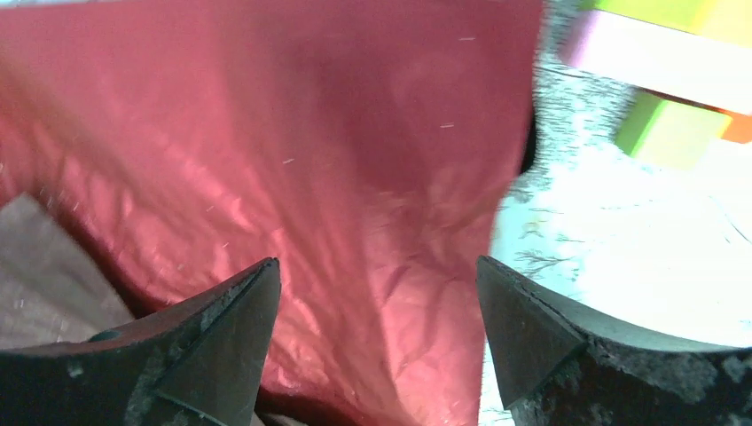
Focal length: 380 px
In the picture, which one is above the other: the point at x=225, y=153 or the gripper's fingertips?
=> In the picture, the point at x=225, y=153 is above the gripper's fingertips.
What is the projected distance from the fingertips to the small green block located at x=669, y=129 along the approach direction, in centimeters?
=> Approximately 3.9 centimeters.
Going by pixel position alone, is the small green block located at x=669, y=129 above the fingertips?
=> Yes.
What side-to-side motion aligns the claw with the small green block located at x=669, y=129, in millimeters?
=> Best guess: 114 millimeters to the right.
